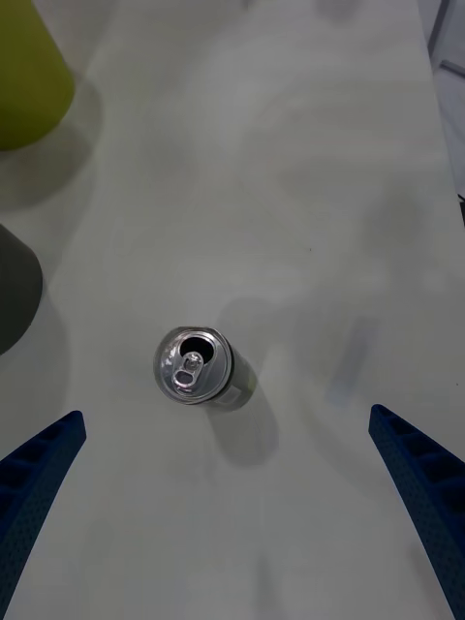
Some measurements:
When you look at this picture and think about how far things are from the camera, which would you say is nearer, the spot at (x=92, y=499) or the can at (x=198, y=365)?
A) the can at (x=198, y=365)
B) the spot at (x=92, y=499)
A
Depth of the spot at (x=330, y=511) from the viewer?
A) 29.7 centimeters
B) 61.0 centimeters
A
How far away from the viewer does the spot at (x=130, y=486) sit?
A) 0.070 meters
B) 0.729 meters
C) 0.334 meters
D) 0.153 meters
C
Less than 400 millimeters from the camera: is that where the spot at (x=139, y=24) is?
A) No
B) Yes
A
